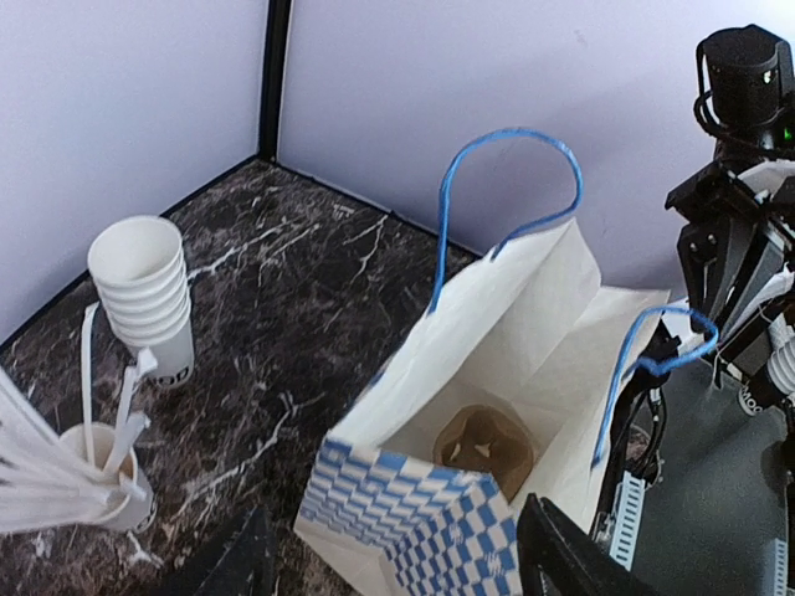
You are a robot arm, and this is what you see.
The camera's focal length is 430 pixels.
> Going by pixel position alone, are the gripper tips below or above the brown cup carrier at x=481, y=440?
below
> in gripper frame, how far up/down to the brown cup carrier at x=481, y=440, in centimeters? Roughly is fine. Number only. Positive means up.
-24
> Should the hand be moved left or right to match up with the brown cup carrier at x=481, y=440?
right
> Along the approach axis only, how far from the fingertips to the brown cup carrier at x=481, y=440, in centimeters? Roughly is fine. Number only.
29
